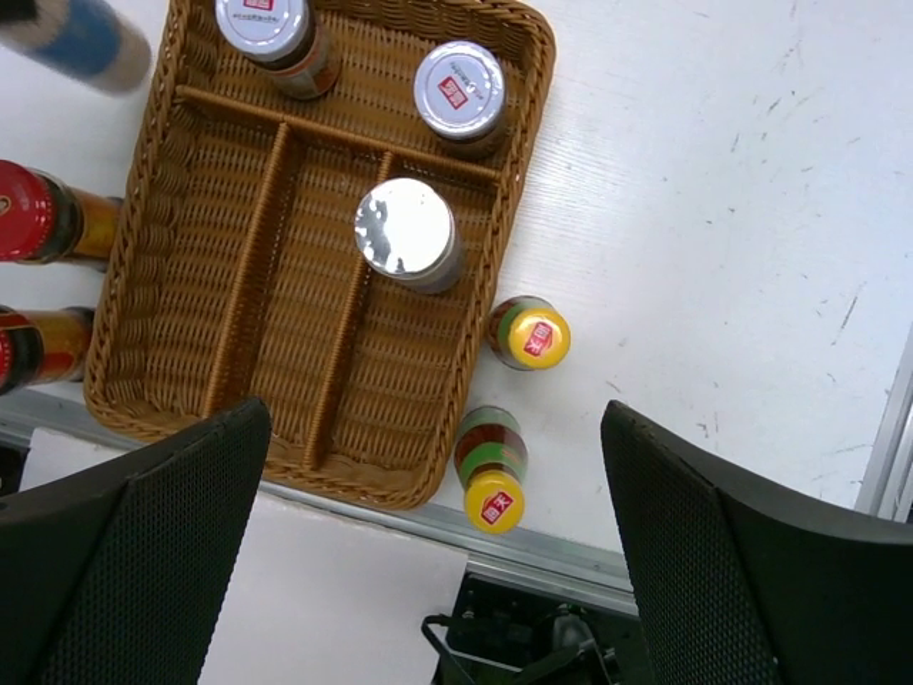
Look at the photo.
Hey, is the wicker tray at 243,293 within 8 in of your fingertips right now?
No.
Give the straight-line distance between the red-lidded jar at 52,221 and the tool tip. Roughly is fine.
14 in.
